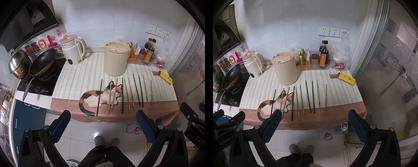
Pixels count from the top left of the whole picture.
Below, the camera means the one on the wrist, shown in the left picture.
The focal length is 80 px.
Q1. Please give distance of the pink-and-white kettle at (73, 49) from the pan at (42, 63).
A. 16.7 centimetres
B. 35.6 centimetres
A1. B. 35.6 centimetres

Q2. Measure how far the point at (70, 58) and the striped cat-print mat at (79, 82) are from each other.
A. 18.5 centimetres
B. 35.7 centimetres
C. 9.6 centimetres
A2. A. 18.5 centimetres

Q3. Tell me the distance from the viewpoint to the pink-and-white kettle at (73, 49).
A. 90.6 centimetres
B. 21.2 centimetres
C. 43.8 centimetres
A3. C. 43.8 centimetres

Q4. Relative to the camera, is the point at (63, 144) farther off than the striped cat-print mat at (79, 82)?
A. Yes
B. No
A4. A. Yes

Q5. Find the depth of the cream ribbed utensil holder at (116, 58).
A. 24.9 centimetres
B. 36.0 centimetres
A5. B. 36.0 centimetres

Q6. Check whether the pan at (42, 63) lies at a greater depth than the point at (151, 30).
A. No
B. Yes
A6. B. Yes

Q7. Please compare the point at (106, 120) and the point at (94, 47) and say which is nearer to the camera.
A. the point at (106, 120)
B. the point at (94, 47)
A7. A. the point at (106, 120)

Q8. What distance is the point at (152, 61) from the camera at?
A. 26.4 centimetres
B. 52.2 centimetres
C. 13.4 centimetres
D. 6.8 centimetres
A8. B. 52.2 centimetres

